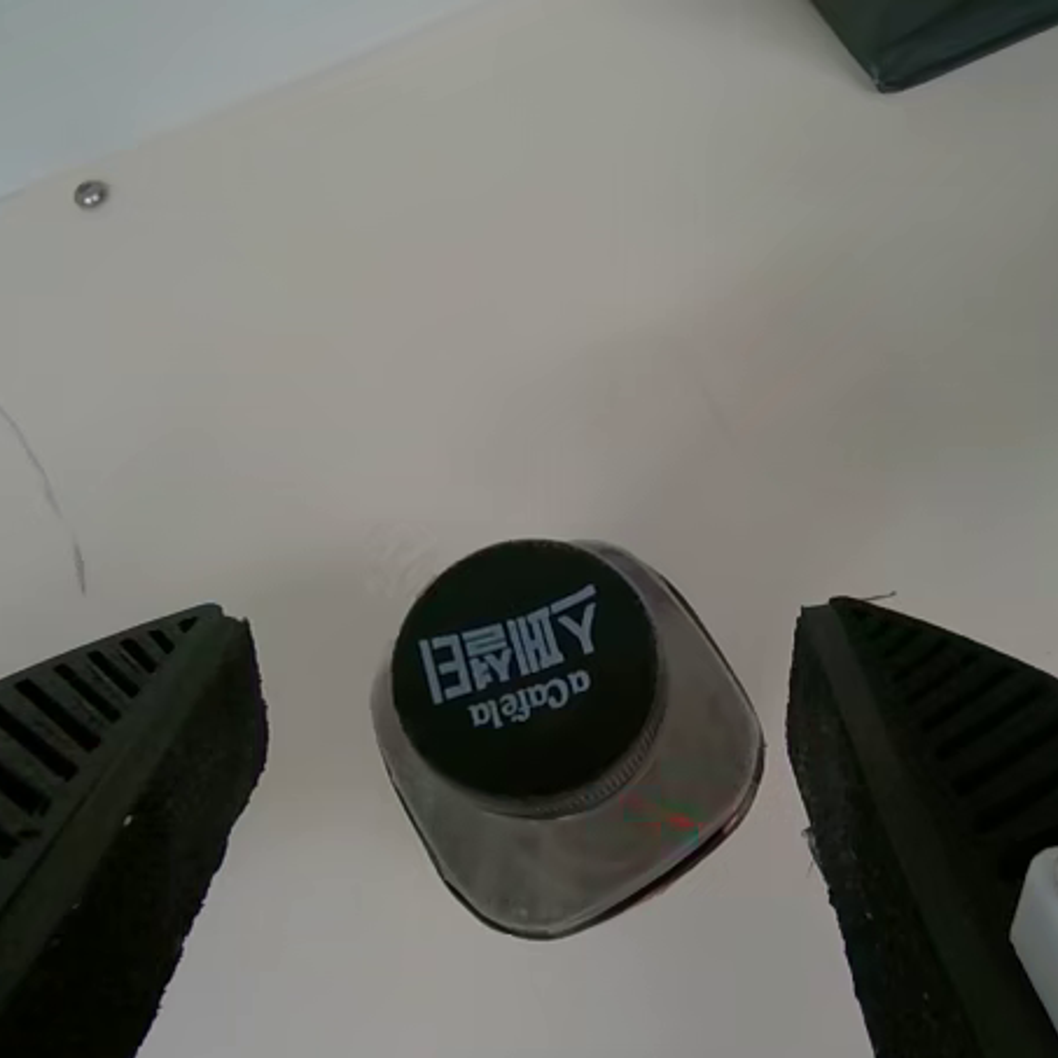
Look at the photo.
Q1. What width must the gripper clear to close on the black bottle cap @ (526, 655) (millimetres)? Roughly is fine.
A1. About 38 millimeters.

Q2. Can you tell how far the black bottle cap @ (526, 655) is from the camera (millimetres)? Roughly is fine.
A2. About 130 millimeters.

